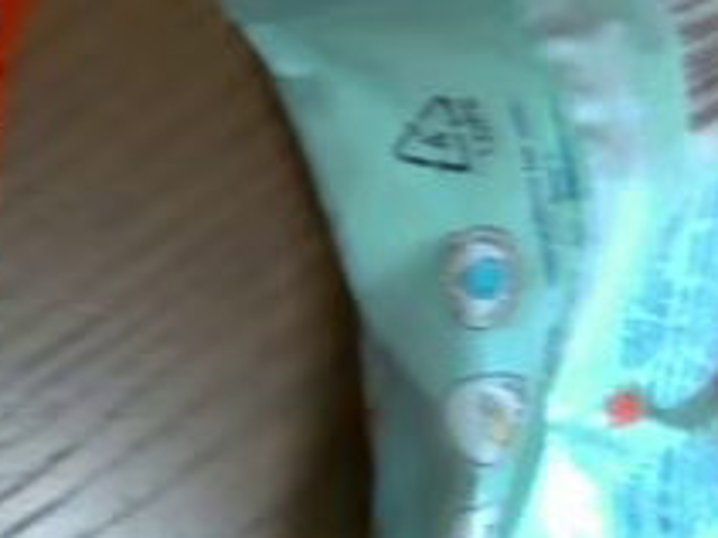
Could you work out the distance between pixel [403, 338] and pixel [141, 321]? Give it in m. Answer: Roughly 0.037 meters
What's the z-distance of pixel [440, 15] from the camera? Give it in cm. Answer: Roughly 14.6 centimeters
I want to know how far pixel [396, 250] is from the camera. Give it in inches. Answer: Roughly 6.0 inches
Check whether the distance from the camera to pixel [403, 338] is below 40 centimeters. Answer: Yes
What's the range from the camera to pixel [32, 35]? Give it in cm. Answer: Roughly 13.7 centimeters
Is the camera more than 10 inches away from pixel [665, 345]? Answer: No
